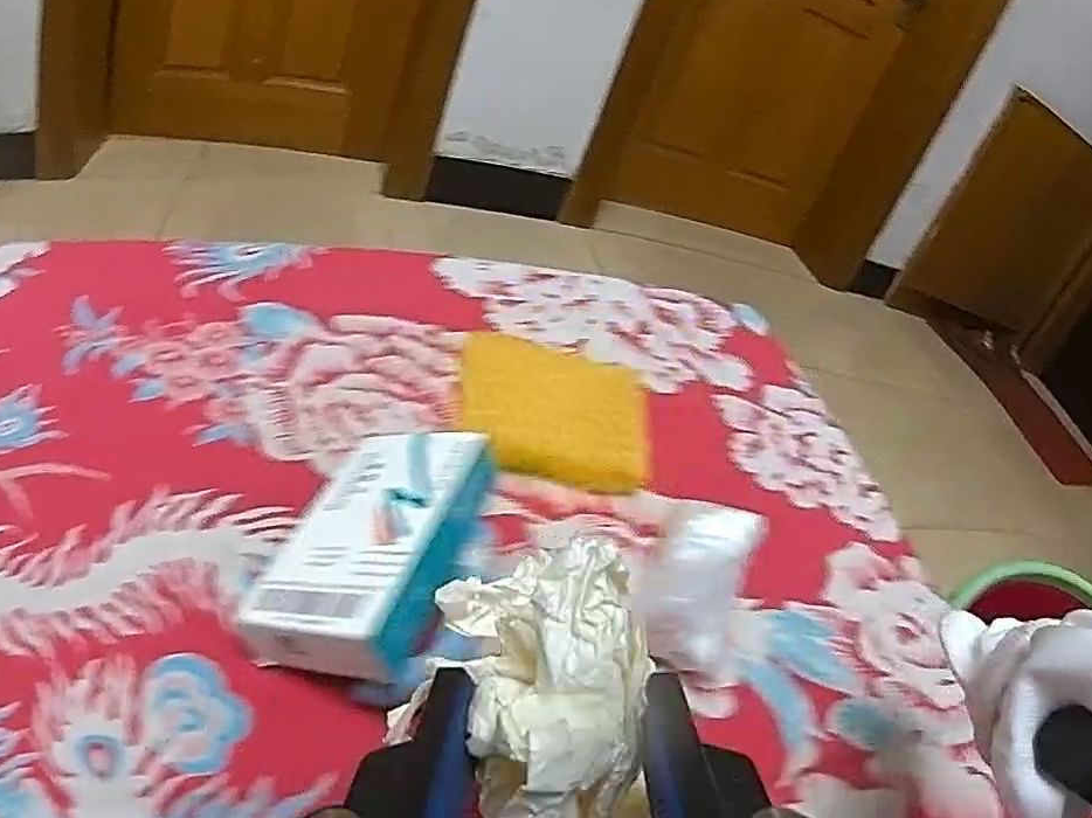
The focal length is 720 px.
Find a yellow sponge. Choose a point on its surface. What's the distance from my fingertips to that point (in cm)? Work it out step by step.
Where the fingertips would meet: pixel (565, 695), depth ~ 13.1 cm
Yellow sponge: pixel (559, 416), depth ~ 29.3 cm
Ahead = object depth - fingertip depth = 29.3 - 13.1 = 16.2 cm
Right of the fingertips ~ -0.3 cm
Down from the fingertips ~ -7.2 cm
Total distance = sqrt(ahead**2 + right**2 + down**2) = sqrt(16.2**2 + (-0.3)**2 + (-7.2)**2) = 17.7 cm
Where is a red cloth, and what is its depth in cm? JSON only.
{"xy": [156, 406], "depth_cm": 24.9}
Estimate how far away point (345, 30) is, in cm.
140.0
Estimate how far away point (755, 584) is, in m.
0.286
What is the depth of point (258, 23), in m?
1.337
